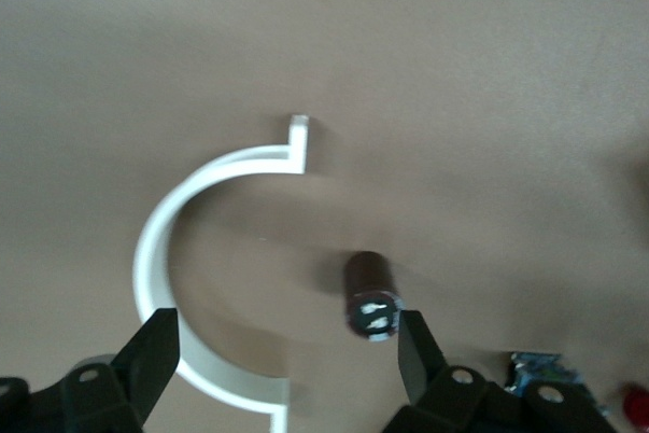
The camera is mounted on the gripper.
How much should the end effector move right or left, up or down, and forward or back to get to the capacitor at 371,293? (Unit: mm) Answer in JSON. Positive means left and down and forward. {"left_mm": -38, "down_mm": -2, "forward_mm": 41}
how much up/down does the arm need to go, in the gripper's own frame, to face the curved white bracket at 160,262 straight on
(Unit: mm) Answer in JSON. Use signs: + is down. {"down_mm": -6}
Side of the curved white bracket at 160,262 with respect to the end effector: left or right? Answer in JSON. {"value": "left"}
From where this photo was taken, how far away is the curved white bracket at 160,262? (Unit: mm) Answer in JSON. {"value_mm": 244}
